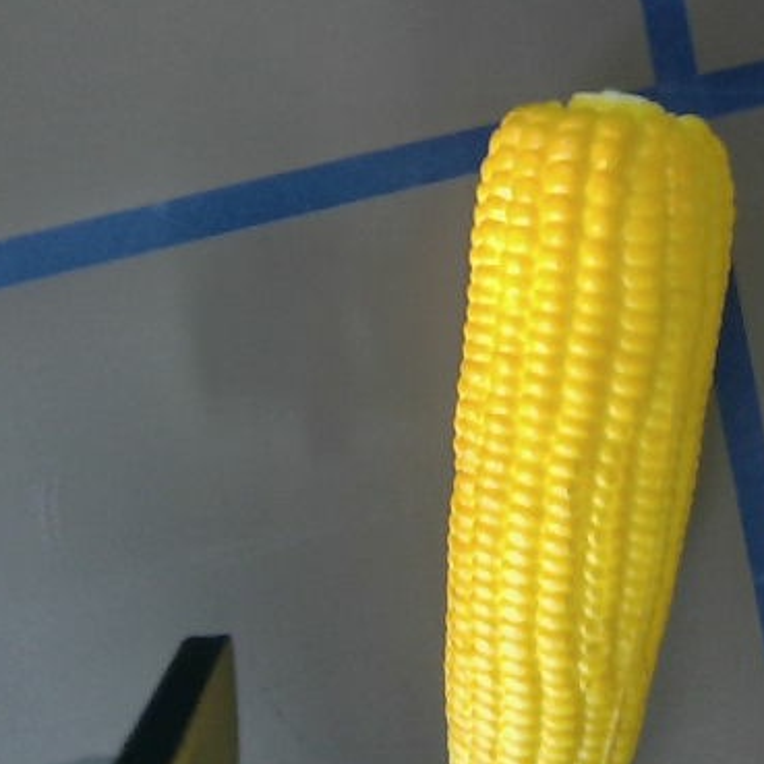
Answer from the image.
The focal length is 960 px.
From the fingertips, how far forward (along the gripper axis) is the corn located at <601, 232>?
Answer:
Roughly 0.7 in ahead of the tips.
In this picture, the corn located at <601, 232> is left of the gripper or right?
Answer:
The corn located at <601, 232>? right.
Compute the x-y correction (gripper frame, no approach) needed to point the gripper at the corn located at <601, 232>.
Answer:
Move the gripper 0.6 in to the right and 2.8 in up.
